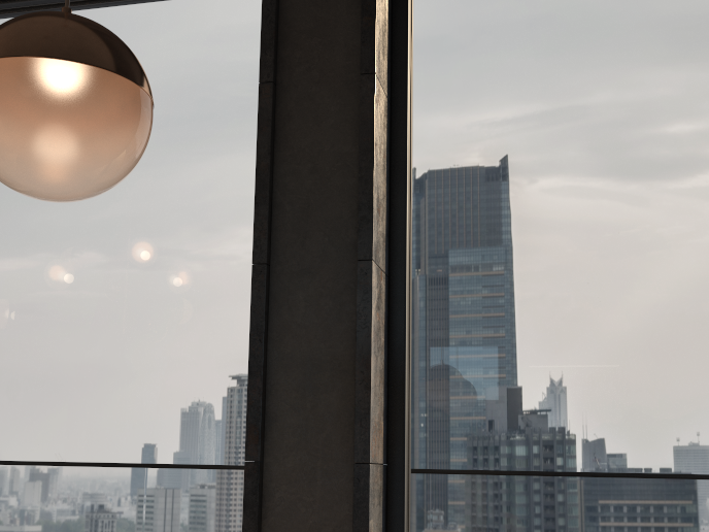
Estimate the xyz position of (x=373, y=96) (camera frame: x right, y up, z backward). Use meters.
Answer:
(0.06, 0.52, -2.85)

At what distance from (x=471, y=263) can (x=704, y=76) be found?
936 mm

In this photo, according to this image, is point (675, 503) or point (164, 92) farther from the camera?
point (164, 92)

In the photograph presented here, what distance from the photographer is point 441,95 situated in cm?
312

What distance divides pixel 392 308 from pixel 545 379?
1.75 feet

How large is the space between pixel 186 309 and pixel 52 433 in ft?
2.13

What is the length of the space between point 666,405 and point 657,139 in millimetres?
840

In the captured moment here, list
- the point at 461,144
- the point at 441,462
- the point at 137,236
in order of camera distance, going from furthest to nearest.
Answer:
the point at 137,236
the point at 461,144
the point at 441,462

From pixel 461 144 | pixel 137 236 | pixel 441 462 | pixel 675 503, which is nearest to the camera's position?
pixel 675 503

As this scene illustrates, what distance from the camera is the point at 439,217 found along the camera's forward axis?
302 centimetres

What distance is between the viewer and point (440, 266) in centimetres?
299

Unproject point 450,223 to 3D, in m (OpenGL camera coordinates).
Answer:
(0.32, 0.14, -3.01)

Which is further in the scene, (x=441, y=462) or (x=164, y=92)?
(x=164, y=92)

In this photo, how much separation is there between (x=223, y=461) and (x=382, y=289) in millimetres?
794

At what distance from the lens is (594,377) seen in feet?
9.19

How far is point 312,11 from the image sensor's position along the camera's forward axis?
9.81ft

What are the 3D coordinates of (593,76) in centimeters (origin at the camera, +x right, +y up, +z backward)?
(78, 61, -301)

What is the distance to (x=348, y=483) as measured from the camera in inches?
103

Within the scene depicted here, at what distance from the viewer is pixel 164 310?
125 inches

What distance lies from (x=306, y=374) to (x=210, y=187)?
2.86 feet

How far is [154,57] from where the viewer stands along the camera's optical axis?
3403 millimetres

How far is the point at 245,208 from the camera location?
319 cm

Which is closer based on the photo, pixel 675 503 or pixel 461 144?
pixel 675 503
